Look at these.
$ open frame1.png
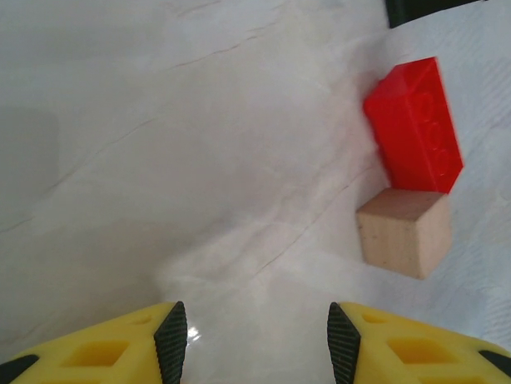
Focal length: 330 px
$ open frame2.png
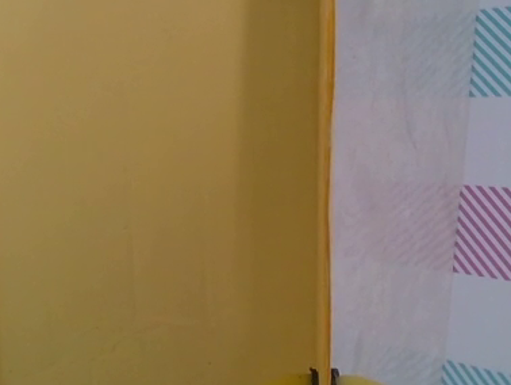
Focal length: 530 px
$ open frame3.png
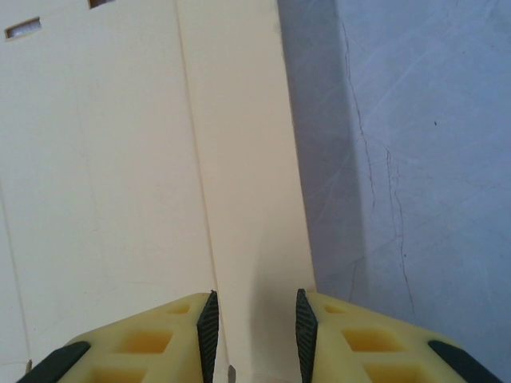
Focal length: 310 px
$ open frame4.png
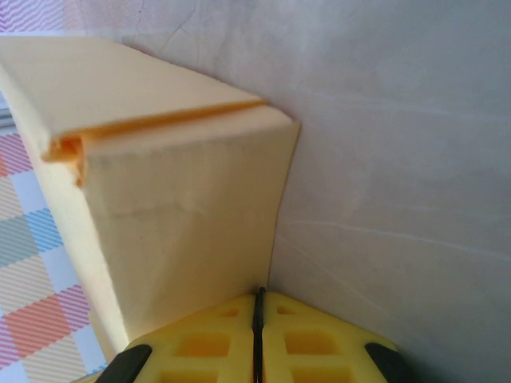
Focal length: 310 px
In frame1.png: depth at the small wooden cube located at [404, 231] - 14 centimeters.
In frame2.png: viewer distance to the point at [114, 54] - 20 centimeters.
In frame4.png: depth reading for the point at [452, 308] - 5 centimeters.
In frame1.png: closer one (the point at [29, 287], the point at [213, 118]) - The point at [29, 287].
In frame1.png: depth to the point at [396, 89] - 14 centimeters.
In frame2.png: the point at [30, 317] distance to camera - 20 centimeters.
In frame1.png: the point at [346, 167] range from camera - 15 centimeters.
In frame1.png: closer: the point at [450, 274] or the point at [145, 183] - The point at [145, 183].
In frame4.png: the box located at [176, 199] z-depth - 6 centimeters.
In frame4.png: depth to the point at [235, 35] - 7 centimeters.
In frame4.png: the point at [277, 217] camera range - 8 centimeters.
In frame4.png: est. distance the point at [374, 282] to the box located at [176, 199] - 4 centimeters.
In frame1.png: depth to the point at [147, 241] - 10 centimeters.
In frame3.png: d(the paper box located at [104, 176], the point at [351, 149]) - 10 centimeters.
